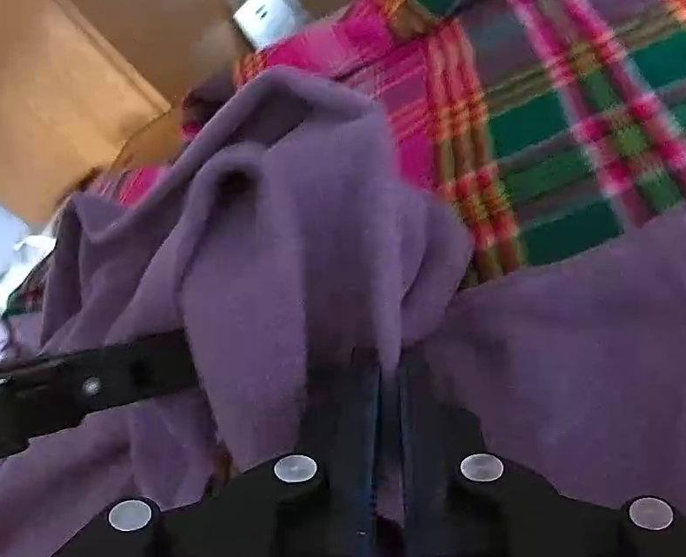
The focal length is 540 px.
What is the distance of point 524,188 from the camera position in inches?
8.16

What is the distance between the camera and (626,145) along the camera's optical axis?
0.185 metres

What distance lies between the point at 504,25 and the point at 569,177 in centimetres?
14.5

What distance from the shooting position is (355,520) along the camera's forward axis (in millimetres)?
76

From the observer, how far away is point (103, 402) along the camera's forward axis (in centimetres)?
15.0

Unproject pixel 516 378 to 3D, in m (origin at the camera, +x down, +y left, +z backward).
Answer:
(0.032, -0.053, -0.160)

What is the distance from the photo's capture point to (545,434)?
144mm

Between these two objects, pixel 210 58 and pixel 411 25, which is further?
pixel 210 58

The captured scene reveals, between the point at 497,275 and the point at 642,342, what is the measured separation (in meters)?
0.065

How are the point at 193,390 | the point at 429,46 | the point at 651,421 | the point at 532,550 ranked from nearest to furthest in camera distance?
1. the point at 532,550
2. the point at 651,421
3. the point at 193,390
4. the point at 429,46

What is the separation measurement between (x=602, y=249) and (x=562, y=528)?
11.8 centimetres

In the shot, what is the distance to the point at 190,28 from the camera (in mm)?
1220

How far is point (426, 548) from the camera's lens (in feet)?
0.228

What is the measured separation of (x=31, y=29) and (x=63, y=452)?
108.4 cm

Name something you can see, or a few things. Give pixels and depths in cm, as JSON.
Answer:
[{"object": "purple garment", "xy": [616, 364], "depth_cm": 14.1}]

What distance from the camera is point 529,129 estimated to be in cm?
22.4

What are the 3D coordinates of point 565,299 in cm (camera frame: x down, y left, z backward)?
(0.8, -7.1, -16.1)

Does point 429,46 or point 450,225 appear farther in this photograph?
point 429,46
